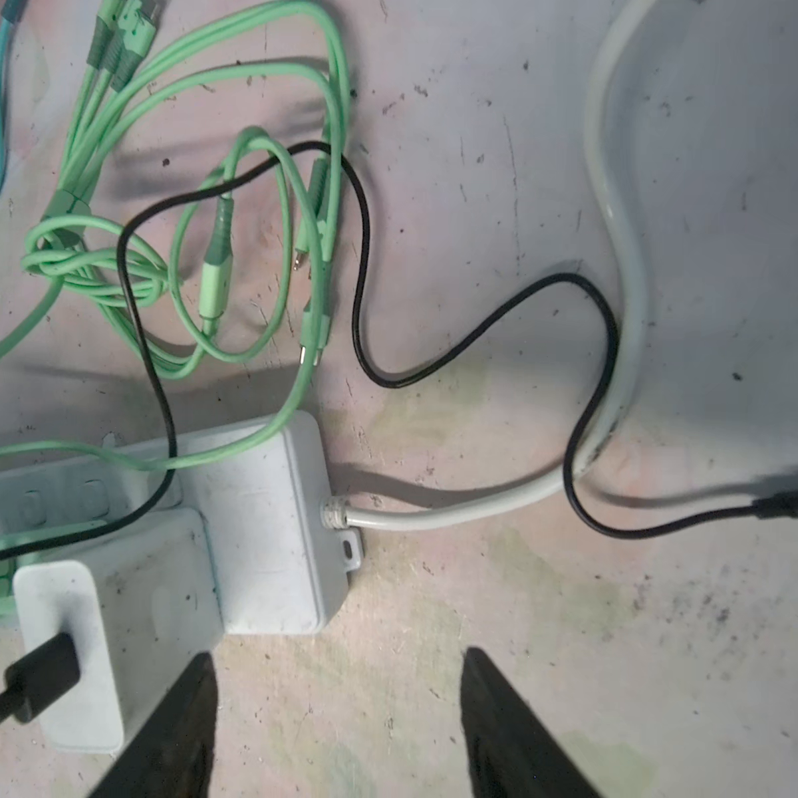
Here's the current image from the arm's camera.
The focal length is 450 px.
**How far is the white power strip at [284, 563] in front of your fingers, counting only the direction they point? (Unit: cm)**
6.5 cm or so.

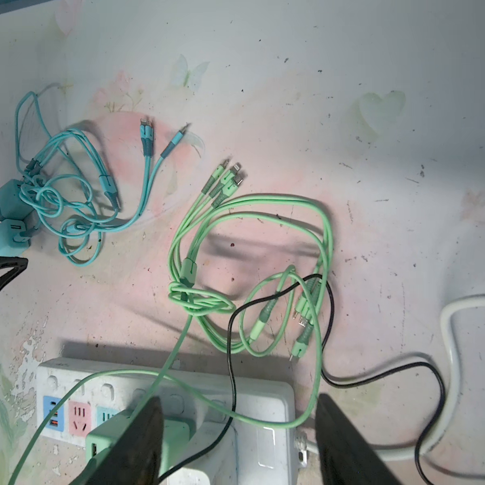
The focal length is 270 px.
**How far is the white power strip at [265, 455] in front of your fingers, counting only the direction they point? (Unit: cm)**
6.5 cm or so.

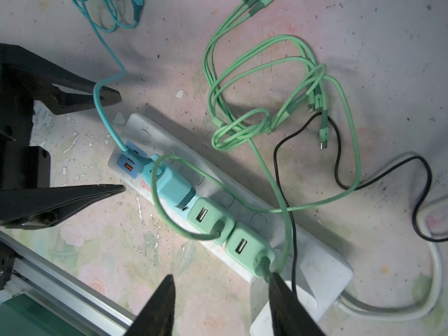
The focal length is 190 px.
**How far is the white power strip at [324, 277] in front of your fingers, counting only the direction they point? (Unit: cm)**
6.5 cm or so.

